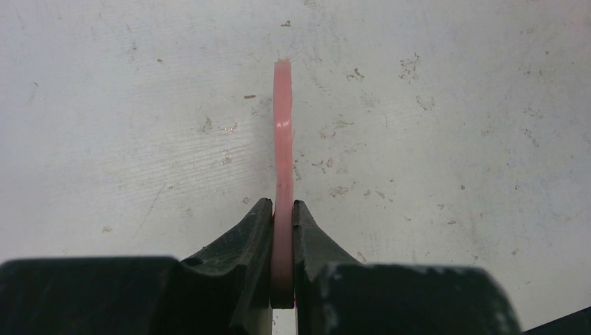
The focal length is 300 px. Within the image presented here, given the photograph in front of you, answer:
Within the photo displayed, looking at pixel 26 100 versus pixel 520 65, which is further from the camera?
pixel 520 65

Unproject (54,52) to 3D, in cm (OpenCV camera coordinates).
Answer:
(-23.3, -11.5, 29.0)

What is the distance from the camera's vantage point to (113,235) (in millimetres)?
293

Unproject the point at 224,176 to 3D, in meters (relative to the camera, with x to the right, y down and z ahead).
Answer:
(-0.072, 0.005, 0.315)

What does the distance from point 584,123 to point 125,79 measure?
1.867 feet

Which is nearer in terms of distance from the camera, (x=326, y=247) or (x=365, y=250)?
(x=326, y=247)

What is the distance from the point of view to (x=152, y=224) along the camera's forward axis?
0.300m

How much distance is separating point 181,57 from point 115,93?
2.94 inches

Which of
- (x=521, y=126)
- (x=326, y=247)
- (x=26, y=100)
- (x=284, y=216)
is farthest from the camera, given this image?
(x=521, y=126)

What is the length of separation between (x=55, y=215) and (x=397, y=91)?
0.382 metres

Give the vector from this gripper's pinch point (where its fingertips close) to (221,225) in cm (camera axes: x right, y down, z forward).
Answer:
(-7.0, 3.9, 16.3)

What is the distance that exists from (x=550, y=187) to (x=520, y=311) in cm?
16.3

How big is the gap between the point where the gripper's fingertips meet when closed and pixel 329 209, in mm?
191

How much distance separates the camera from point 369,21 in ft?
1.152

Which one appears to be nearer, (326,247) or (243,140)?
(326,247)

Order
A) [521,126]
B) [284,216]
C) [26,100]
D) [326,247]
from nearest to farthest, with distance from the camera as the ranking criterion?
[326,247] → [284,216] → [26,100] → [521,126]

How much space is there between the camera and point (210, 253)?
7.9 centimetres

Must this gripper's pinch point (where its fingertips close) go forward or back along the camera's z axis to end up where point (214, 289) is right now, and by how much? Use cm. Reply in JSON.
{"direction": "back", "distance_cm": 10.5}

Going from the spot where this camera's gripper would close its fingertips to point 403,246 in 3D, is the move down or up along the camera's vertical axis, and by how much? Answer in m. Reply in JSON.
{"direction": "down", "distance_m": 0.070}

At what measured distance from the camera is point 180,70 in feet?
1.020

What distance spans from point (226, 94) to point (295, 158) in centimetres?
9.9

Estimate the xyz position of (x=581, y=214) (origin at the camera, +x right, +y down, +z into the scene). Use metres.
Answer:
(0.381, 0.057, 0.394)

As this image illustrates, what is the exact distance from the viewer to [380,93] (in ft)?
1.149

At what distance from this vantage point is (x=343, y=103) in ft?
1.120

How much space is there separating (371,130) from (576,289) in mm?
346

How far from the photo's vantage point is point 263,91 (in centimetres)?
32.5

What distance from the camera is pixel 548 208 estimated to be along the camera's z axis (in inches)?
15.19
